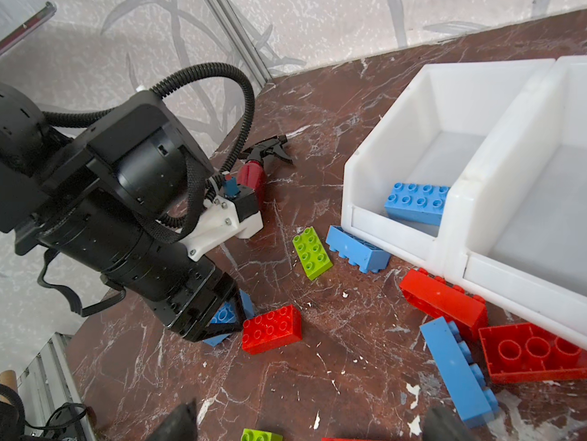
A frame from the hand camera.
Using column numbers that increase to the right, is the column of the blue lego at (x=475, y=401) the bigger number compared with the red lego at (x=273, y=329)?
Yes.
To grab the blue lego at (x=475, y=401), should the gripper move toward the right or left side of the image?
Right.
